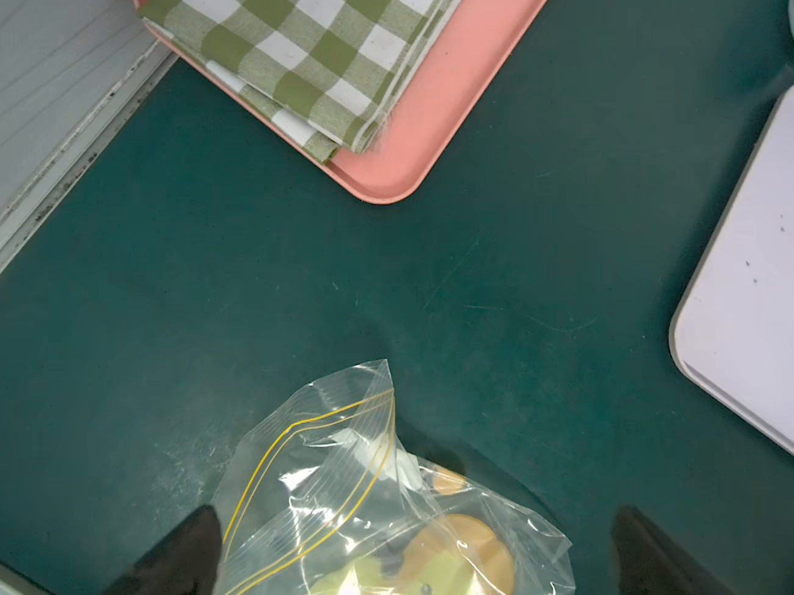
Q1. If the end effector should aim straight at the pink tray at (381, 174), what in-plane move is needed?
(A) left 23 millimeters, then down 33 millimeters
(B) right 23 millimeters, then up 33 millimeters
(C) right 23 millimeters, then down 33 millimeters
(D) left 23 millimeters, then up 33 millimeters
A1. D

Q2. Move the end effector until it points at the bag at (381, 557) — how far in each direction, sideways and vertical?
(A) right 22 millimeters, then up 173 millimeters
(B) left 22 millimeters, then up 173 millimeters
(C) right 22 millimeters, then down 173 millimeters
(D) left 22 millimeters, then down 173 millimeters
A2. D

